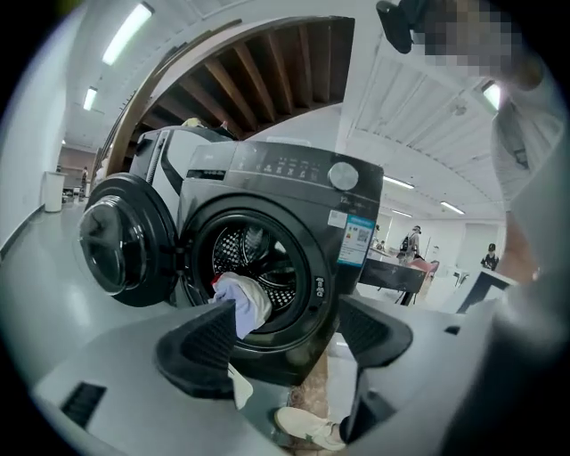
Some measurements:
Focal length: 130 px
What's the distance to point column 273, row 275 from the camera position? Looks like 0.436 m.
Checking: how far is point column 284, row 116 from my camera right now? 1.612 m or so.
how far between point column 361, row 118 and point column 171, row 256 ~2.947 m
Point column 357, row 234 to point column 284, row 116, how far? Roughly 2.127 m in a straight line.
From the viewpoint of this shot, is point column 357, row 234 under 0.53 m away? yes
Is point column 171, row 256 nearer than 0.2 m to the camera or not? no
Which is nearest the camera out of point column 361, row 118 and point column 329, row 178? Looks like point column 329, row 178.
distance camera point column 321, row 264 Point column 321, row 264 sits about 0.297 m away.
